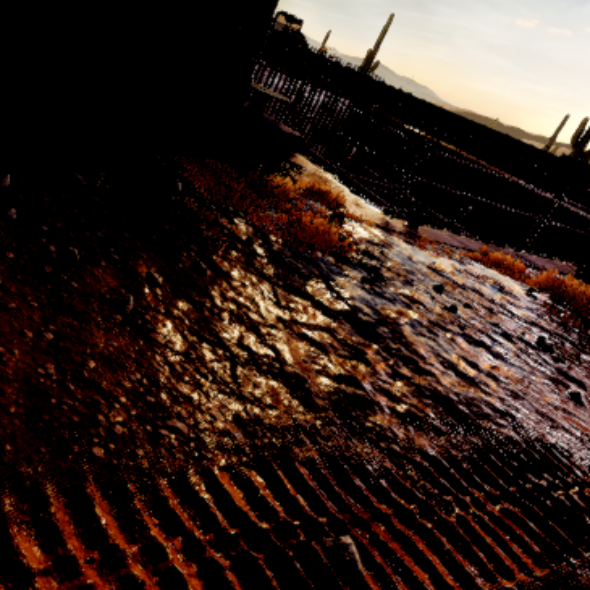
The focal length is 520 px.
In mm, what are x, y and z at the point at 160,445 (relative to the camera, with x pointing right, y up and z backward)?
(-620, -662, -2367)

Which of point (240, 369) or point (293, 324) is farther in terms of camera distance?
point (293, 324)

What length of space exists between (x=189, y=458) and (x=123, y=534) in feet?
1.69

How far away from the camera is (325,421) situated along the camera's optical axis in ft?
10.9

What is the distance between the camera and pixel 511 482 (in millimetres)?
3456

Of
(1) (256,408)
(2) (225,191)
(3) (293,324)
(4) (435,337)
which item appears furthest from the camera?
(2) (225,191)

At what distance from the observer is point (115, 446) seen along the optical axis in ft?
7.30

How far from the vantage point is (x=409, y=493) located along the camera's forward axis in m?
2.89

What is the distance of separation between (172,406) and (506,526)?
1.87 metres

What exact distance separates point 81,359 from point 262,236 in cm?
301

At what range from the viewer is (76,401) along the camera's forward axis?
7.55 feet

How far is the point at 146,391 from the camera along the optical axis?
8.54 ft

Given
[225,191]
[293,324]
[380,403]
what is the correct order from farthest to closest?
1. [225,191]
2. [293,324]
3. [380,403]

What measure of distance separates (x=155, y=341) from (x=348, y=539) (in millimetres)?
1416

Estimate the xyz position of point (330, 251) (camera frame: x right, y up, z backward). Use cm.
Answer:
(36, 52, -595)

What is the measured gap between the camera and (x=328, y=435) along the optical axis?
3.22 m

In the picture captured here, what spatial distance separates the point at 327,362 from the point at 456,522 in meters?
1.32

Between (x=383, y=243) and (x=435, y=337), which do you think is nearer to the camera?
(x=435, y=337)

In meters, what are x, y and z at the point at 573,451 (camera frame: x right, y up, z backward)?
(1.95, -1.08, -4.29)

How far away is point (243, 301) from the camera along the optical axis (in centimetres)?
404

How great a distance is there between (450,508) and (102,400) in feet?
6.63

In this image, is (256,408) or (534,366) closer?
(256,408)

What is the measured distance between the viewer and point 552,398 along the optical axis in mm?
5162
